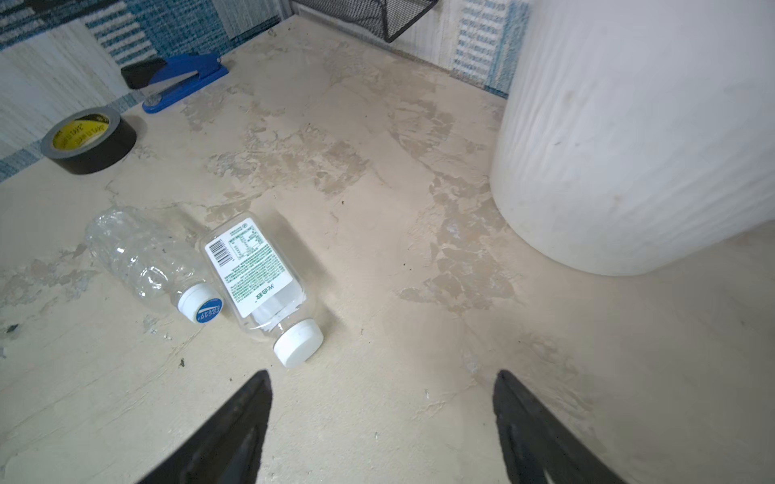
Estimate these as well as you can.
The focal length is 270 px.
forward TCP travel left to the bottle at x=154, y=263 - 157 mm
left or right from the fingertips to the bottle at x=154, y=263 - left
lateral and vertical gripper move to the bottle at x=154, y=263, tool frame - 209 mm left, then 45 mm down
